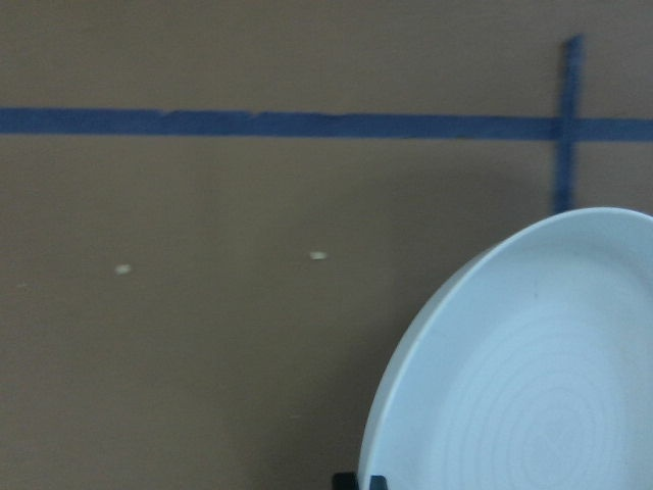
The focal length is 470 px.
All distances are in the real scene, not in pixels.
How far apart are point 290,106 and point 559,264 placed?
0.402ft

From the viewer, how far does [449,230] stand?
0.199 meters

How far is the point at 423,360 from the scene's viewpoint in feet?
0.558

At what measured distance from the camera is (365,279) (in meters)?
0.194

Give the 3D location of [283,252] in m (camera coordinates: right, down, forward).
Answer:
(-0.017, 0.002, 0.189)

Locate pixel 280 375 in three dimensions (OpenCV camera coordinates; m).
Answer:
(-0.019, 0.051, 0.190)

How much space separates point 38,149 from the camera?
17.6 cm

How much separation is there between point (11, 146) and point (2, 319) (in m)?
0.064

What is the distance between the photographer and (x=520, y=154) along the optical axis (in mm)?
202

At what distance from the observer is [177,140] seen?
182 mm

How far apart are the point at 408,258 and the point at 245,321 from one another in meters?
0.071

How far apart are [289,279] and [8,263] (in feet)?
0.342

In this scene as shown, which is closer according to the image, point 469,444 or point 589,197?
point 469,444

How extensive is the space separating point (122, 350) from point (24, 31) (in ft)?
0.407

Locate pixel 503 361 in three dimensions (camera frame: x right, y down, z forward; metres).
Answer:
(0.069, 0.044, 0.185)

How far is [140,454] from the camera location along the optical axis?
7.23 inches

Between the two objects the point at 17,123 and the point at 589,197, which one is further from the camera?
the point at 589,197

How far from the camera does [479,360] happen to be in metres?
0.181

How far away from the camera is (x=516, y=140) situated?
202 mm

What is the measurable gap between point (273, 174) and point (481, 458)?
13.7 centimetres
